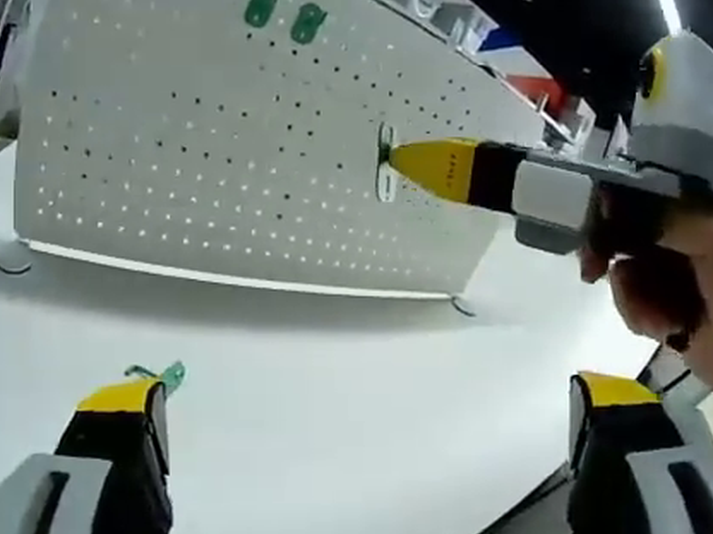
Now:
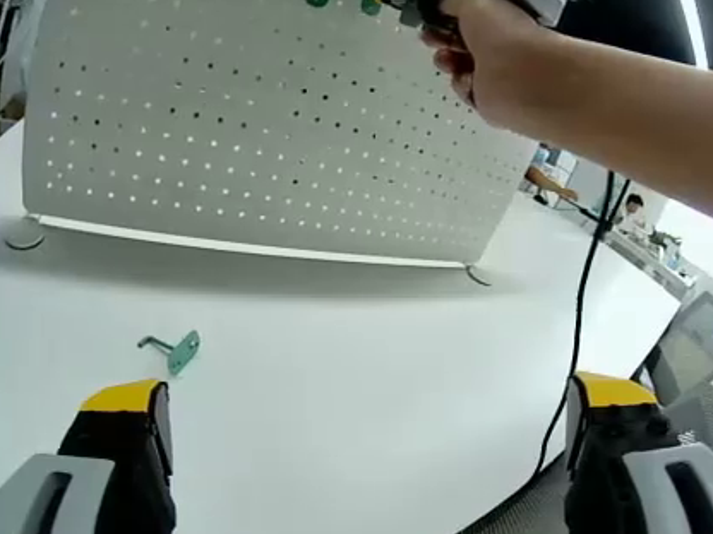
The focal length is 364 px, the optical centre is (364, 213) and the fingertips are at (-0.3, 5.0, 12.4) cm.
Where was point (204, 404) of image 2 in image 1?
[191, 431]
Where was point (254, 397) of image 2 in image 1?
[239, 426]
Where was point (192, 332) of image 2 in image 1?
[178, 362]
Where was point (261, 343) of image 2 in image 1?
[246, 373]
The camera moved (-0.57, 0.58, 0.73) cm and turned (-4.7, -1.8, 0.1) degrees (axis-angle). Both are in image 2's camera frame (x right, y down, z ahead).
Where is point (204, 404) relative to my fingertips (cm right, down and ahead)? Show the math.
In image 1: (191, 431)
Lens distortion: too large to triangulate
Depth: about 22.3 cm
Right of the camera: about -11.8 cm
Down from the camera: about 14.2 cm
Offset = (right, down, depth) - fingertips = (-11.8, 14.2, 22.3) - (-0.3, 5.0, 12.4) = (-11.5, 9.2, 9.9) cm
Between the fingers? no
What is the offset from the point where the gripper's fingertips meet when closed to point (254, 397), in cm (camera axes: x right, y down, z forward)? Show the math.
In image 1: (239, 426)
Lens distortion: too large to triangulate
Depth: about 24.9 cm
Right of the camera: about -8.6 cm
Down from the camera: about 14.5 cm
Offset = (right, down, depth) - fingertips = (-8.6, 14.5, 24.9) - (-0.3, 5.0, 12.4) = (-8.3, 9.5, 12.5) cm
Between the fingers? no
